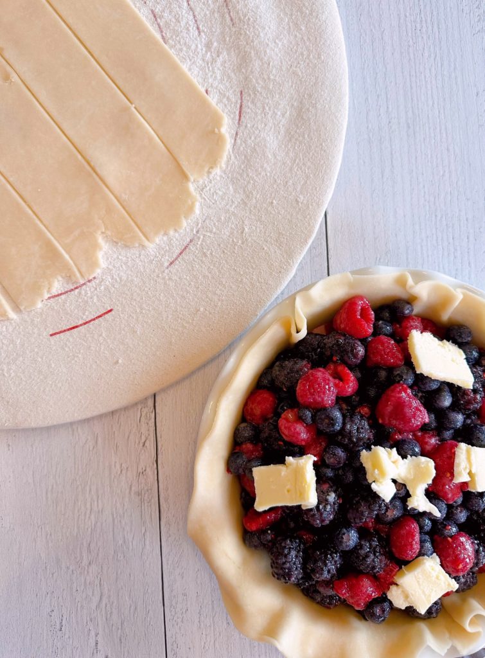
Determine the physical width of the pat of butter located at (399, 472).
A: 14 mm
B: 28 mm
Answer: B
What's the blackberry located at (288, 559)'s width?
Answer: 18 mm
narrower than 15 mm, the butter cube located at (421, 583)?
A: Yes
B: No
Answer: B
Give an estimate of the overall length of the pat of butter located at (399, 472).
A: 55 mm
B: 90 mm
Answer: A
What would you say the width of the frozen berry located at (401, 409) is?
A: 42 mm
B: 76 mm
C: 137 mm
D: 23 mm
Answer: D
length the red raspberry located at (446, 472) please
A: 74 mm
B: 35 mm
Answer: B
